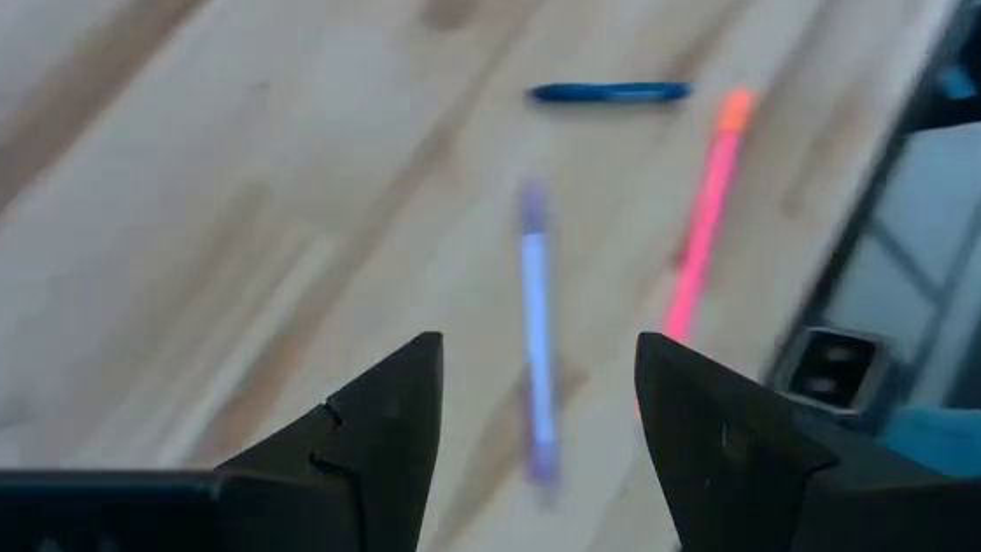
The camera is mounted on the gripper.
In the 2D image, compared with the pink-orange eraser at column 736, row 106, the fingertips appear lower.
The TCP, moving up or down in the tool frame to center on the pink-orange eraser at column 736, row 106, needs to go 0.03 m up.
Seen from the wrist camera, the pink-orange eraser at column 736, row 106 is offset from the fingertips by 0.11 m right.
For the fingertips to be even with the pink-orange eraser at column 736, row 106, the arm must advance 0.21 m.
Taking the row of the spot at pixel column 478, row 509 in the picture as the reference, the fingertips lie above it.
